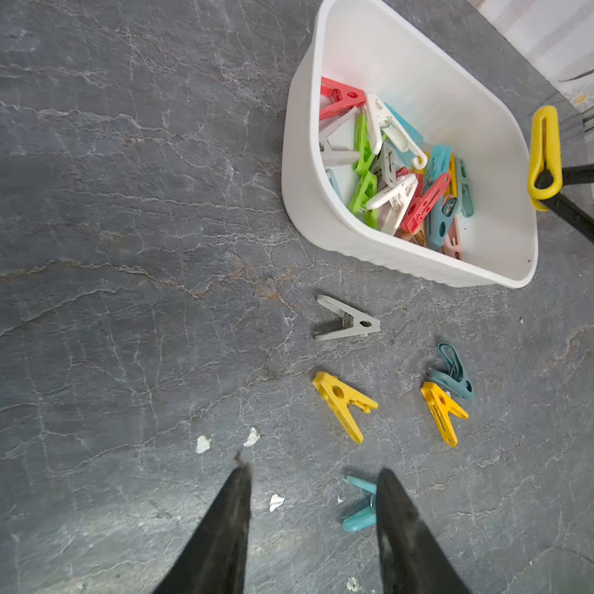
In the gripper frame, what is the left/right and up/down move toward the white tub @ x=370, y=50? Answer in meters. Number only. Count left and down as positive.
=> -0.046, -0.128
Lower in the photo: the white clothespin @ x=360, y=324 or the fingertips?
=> the fingertips
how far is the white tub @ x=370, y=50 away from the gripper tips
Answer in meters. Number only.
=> 0.275
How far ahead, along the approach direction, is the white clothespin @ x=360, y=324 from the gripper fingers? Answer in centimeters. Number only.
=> 14.7
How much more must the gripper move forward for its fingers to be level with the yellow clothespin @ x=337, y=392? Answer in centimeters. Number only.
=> 11.6
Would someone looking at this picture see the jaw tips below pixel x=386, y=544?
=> no
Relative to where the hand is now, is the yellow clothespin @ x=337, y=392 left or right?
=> right
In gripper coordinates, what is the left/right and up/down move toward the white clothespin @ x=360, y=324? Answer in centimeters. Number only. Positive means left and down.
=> -3.7, 4.2
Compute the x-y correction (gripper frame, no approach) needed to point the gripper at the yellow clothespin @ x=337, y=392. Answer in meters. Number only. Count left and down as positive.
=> -0.019, 0.075
